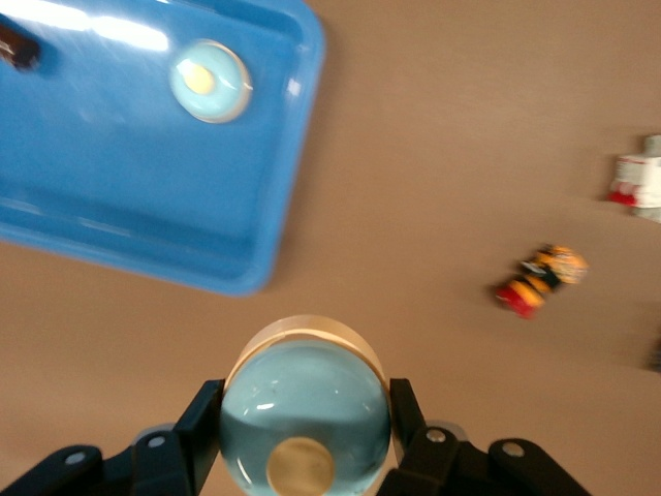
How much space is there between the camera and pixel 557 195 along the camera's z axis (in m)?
0.387

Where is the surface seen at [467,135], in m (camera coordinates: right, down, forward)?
(0.125, -0.105, 0.369)

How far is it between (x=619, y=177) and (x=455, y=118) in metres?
0.169

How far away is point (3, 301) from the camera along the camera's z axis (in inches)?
16.68

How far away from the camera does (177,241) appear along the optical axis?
398 mm

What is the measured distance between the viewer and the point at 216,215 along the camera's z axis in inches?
15.39

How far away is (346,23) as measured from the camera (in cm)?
34.0

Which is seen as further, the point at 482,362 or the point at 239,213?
the point at 482,362

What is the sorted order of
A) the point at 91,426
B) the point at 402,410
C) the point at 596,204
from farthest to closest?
1. the point at 91,426
2. the point at 596,204
3. the point at 402,410

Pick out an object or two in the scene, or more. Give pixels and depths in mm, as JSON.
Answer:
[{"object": "pale blue domed bell", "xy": [304, 409], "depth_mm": 121}]

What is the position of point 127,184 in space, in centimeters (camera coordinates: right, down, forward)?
(-19.7, -6.3, 38.1)

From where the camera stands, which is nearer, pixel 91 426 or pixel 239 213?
pixel 239 213

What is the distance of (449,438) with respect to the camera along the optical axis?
0.362 feet

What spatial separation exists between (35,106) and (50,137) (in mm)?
28

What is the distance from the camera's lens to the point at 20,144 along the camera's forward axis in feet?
1.213

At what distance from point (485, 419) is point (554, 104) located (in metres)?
0.351

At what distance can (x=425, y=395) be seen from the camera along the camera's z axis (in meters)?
0.460
